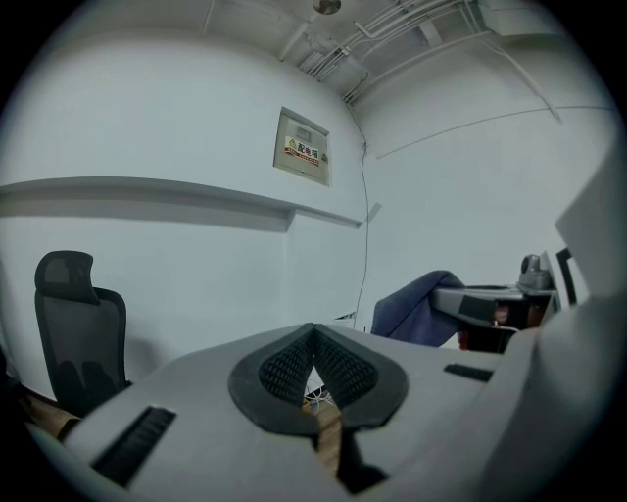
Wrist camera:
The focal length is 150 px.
Checking: how far is pixel column 419, row 244 from my camera right now? Reply in plain English.
Answer:
39.0 inches, roughly.
How far is pixel column 247, row 166 from me, looking through this camera? Reply in plain English.
Answer:
I'd say 27.2 inches.
Find the distance between pixel column 419, row 244 and pixel column 194, row 294. Reply in plain English.
Answer:
I get 60.1 inches.
Pixel column 194, row 294 or pixel column 322, row 275: which one is nearer the camera? Reply in plain English.
Answer:
Pixel column 194, row 294 sits closer.
What's the distance from my viewpoint to pixel column 328, row 115? Reply in plain English.
Answer:
43.7 inches.
Could you estimate how far pixel column 216, row 318 is from the camera? Reply in plain English.
Answer:
28.3 inches, roughly.
does the camera sit more than 15 inches from pixel column 223, row 324
Answer:
Yes.
how far pixel column 216, row 318 from pixel column 247, row 166
Reply in plain English.
Answer:
That's roughly 34.3 inches.
